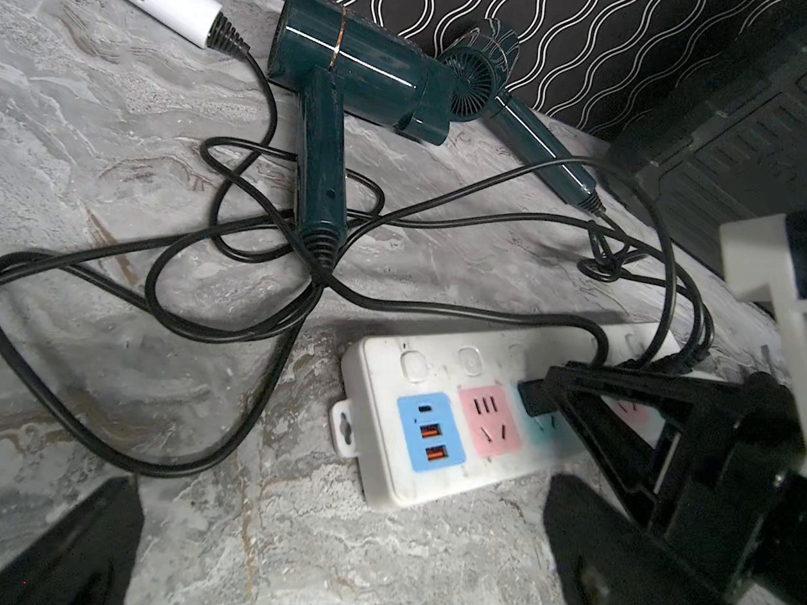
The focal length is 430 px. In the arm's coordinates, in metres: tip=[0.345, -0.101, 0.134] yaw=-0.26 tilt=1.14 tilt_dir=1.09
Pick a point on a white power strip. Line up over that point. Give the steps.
White power strip: pixel (434, 425)
Where the gripper would land: (222, 545)
Gap right in the image ≈ 0.094 m
Gap up in the image ≈ 0.051 m
Image right, in the arm's axes = (cos(yaw), sin(yaw)) = (cos(-0.26), sin(-0.26)) = (0.966, -0.257)
Image up, in the arm's axes = (-sin(yaw), cos(yaw)) = (0.257, 0.966)
Move = gap right · image right + gap up · image up = 0.094 · (0.966, -0.257) + 0.051 · (0.257, 0.966) = (0.104, 0.025) m
New position = tip + move = (0.345, -0.101) + (0.104, 0.025) = (0.449, -0.076) m
Distance to move = √(0.104² + 0.025²) = 0.107 m
Lined up to begin with (within 0.02 m)? 0.107 ≥ 0.02, so no
